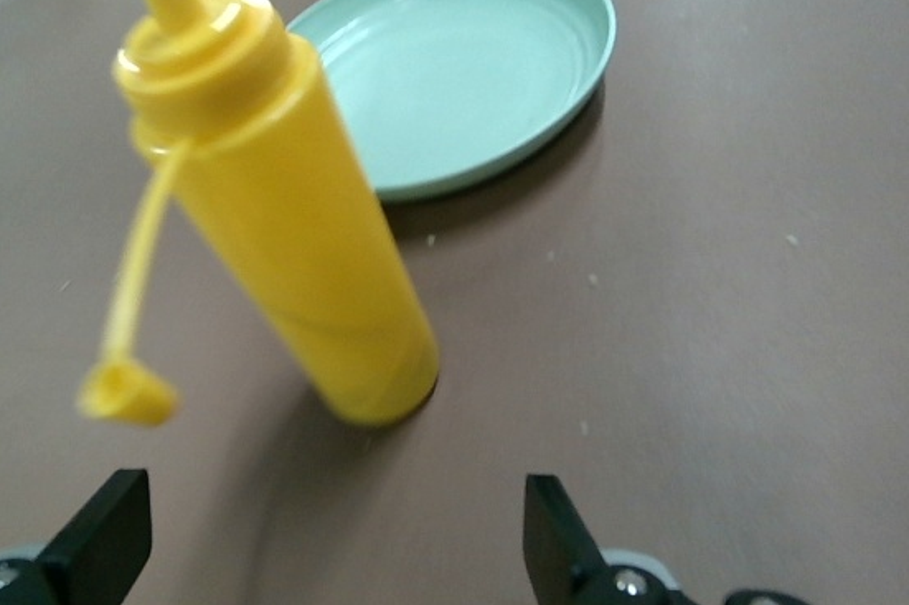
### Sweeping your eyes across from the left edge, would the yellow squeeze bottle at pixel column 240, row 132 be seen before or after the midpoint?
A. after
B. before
B

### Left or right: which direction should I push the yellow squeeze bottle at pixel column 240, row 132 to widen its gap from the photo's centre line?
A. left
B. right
A

